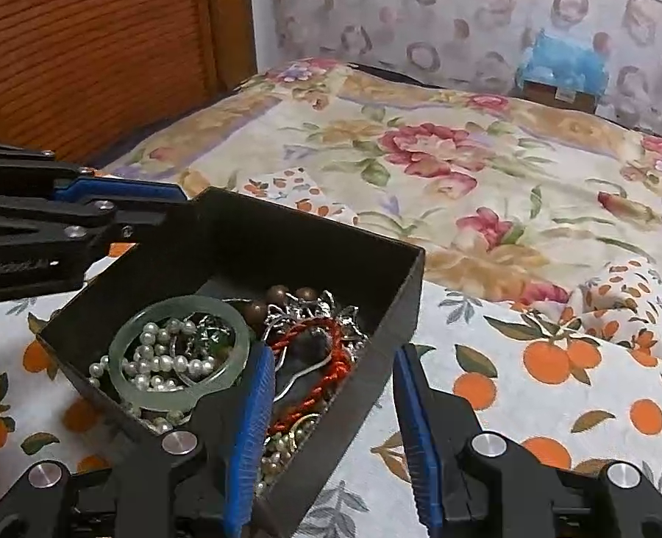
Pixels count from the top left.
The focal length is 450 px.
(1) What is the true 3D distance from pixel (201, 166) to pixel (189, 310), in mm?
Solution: Approximately 713 mm.
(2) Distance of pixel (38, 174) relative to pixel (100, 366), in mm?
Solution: Approximately 97 mm.
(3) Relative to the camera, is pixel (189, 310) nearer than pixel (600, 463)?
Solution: No.
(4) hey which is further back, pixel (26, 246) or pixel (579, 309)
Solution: Pixel (579, 309).
